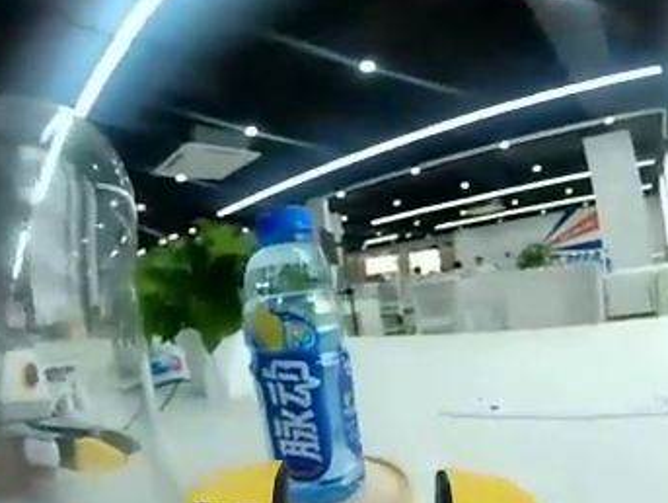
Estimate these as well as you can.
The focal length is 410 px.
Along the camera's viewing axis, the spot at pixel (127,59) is 9 feet out.
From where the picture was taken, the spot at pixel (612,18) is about 8 feet away.
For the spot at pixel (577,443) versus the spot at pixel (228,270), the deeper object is the spot at pixel (228,270).
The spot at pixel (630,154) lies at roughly 14 feet from the camera.
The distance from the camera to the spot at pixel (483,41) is 10 feet.
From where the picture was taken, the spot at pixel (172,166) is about 14 feet away.
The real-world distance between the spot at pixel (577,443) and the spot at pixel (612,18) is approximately 12 feet.
